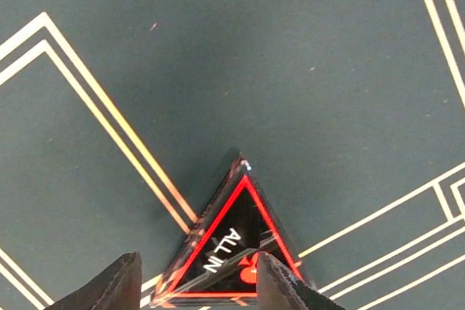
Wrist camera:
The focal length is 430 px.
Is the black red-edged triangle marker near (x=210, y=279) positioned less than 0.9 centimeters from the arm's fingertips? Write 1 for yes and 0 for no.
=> 0
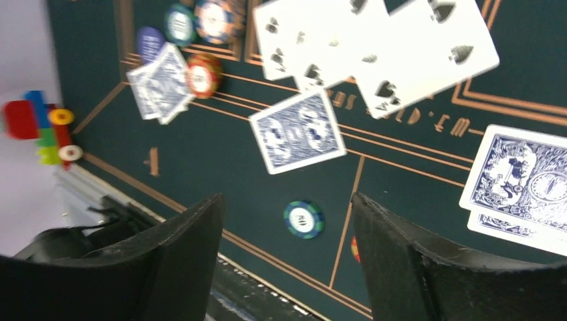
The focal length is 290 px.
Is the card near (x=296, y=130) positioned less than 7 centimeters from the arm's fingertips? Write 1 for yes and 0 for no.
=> 0
